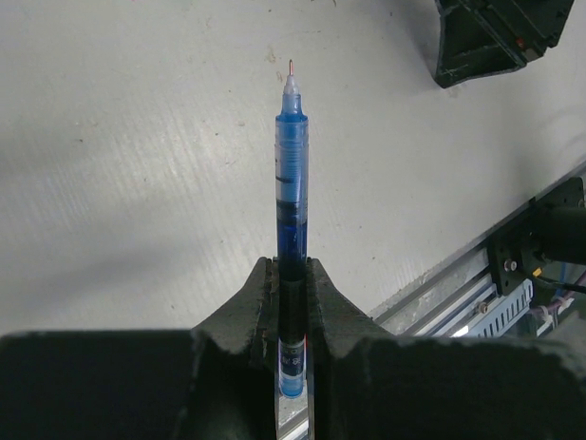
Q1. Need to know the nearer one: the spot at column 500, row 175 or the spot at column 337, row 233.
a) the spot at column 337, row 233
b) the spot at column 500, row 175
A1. a

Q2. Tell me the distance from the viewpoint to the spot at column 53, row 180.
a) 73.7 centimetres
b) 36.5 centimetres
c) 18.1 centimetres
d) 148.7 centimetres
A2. c

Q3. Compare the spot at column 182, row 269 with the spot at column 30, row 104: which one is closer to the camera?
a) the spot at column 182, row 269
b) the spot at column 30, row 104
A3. b

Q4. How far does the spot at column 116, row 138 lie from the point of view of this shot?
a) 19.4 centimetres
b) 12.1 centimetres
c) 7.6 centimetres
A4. a

